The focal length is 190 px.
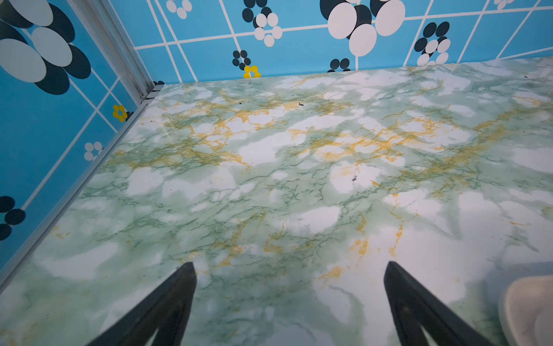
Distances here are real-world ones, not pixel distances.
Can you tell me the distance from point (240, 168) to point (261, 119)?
0.311 feet

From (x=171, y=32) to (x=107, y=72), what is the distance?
0.14m

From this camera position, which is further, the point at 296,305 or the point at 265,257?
the point at 265,257

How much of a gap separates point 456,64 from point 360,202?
1.251 ft

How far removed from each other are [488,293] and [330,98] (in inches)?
10.85

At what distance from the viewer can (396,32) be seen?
1.271 feet

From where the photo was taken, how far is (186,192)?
0.22 meters

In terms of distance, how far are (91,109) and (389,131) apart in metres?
0.48

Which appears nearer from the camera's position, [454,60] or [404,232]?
[404,232]

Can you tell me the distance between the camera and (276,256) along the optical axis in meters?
0.17

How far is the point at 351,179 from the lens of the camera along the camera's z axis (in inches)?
8.55

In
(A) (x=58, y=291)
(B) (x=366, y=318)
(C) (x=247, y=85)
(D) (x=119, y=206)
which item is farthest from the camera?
(C) (x=247, y=85)

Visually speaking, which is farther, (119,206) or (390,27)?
(390,27)

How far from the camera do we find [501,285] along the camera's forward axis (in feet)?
0.48

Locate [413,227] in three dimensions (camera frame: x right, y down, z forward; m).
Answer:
(0.115, 0.058, 0.179)

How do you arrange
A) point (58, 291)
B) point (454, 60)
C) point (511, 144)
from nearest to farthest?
point (58, 291) → point (511, 144) → point (454, 60)

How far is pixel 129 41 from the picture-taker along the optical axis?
0.37m

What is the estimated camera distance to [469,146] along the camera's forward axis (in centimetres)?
24.0

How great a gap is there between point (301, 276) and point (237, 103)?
0.878ft

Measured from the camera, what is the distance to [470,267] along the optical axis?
15.5 centimetres

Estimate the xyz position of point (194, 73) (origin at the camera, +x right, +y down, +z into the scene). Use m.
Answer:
(-0.205, -0.177, 0.420)

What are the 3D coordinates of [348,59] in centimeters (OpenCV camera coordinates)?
(13.0, -20.3, 41.7)

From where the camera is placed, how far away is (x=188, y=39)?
377 millimetres
